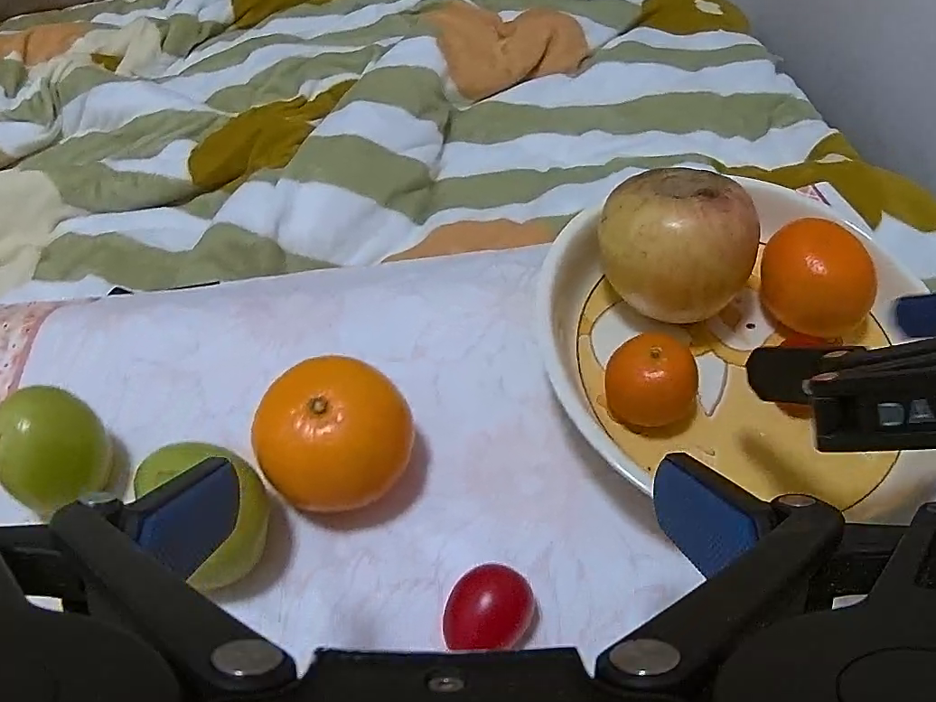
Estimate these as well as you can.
Does a tool sliding straight from the red cherry tomato located at 491,604 to the large orange located at 330,429 move toward the image's right edge?
No.
Suppose the large orange located at 330,429 slid a tiny bit left within the picture. Would its on-screen distance from the red cherry tomato located at 491,604 grow?
Yes.
Compared with the red cherry tomato located at 491,604, does the large orange located at 330,429 have more room between it and the photo's top edge?
No.
